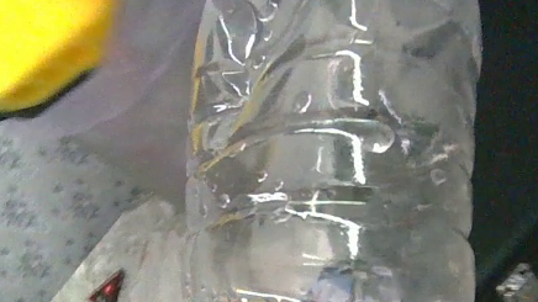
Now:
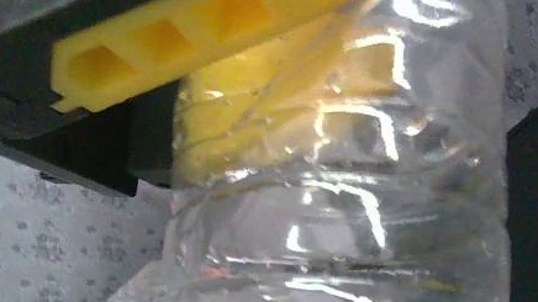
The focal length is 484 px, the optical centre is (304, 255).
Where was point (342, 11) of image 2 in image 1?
moved
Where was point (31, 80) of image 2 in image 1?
moved
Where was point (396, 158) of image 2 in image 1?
moved
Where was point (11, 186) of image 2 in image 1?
out of view
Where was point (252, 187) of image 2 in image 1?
moved
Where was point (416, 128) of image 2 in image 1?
moved
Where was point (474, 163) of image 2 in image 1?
moved
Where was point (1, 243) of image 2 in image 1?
out of view
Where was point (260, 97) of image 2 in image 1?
moved
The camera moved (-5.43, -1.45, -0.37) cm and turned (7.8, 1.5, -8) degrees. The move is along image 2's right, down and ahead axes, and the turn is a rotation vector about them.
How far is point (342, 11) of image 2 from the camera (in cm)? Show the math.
Match in image 1: it moved, so can't triangulate
Depth ≈ 7.4 cm
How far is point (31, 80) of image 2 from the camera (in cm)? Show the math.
Match in image 1: it moved, so can't triangulate
Depth ≈ 7.6 cm
